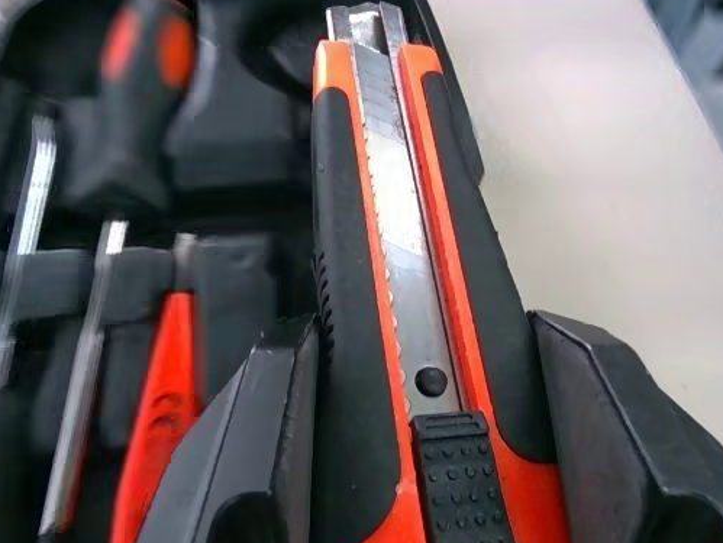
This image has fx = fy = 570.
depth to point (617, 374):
2.7 inches
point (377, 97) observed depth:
5.0 inches
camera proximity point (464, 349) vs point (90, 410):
point (464, 349)
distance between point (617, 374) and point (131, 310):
4.4 inches
